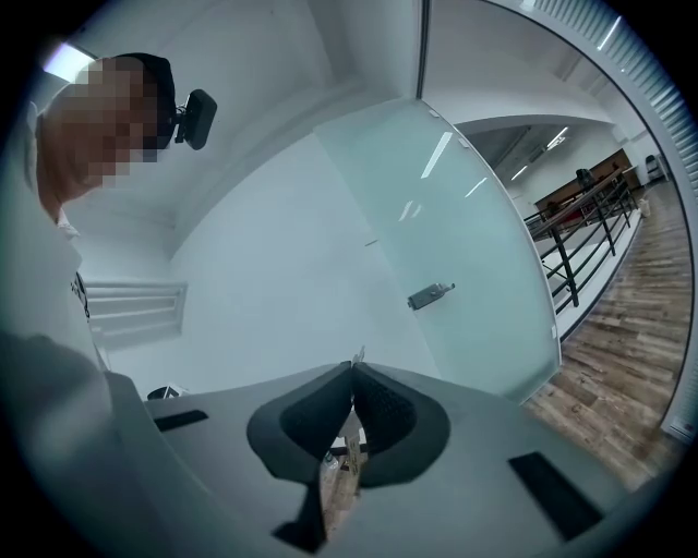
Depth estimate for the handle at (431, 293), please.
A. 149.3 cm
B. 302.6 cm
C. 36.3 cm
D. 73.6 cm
D
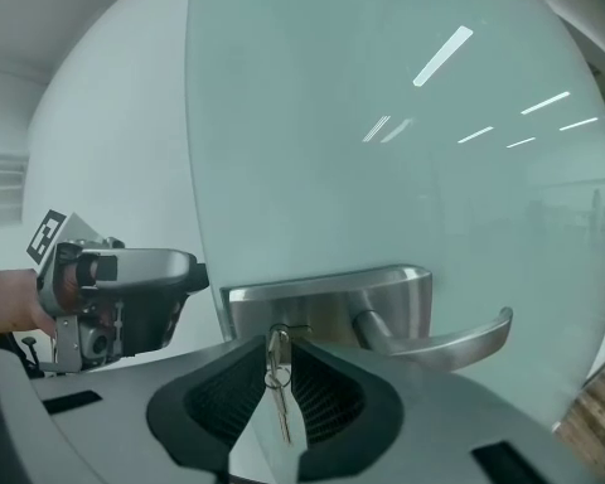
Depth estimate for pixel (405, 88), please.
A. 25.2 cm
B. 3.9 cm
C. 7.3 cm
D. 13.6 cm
D
